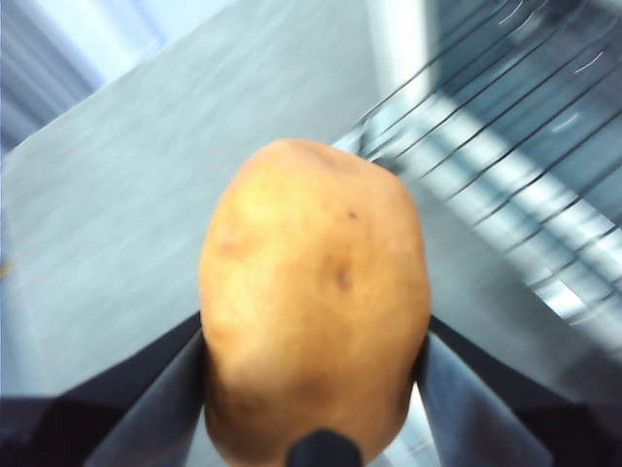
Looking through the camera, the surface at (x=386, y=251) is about 0.096 m away.
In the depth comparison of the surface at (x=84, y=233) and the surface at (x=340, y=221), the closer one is the surface at (x=340, y=221).
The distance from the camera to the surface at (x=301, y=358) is 0.088 m.
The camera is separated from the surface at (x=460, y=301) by 0.307 m.
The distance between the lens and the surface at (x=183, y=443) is 0.105 m.
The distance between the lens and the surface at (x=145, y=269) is 0.390 m.
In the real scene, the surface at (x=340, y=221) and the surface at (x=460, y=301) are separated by 0.239 m, point to point.
